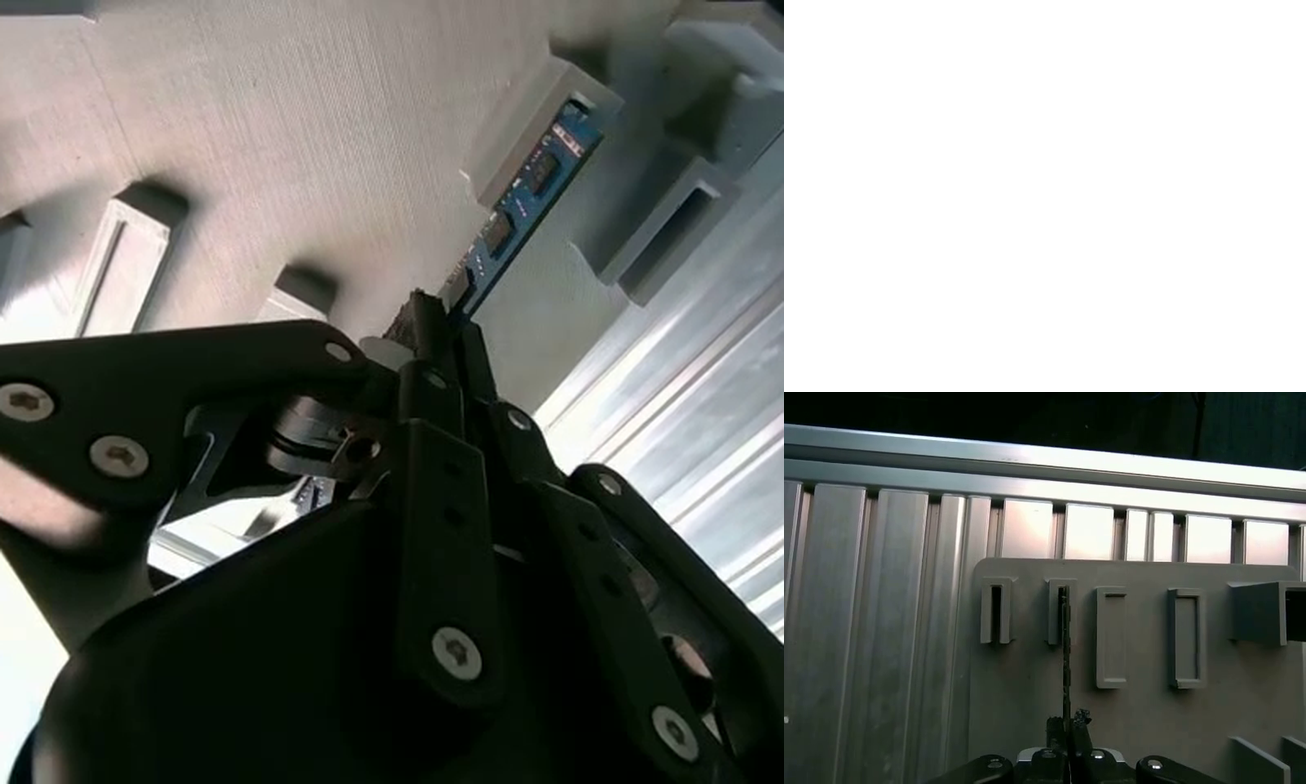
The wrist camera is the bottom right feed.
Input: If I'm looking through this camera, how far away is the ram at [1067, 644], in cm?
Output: approximately 16.4 cm
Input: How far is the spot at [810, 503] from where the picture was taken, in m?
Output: approximately 0.201 m
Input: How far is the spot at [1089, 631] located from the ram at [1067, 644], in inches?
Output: approximately 1.4 in
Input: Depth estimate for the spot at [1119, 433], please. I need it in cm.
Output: approximately 103.1 cm
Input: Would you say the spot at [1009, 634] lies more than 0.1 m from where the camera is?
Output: yes
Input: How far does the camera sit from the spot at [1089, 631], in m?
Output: approximately 0.195 m
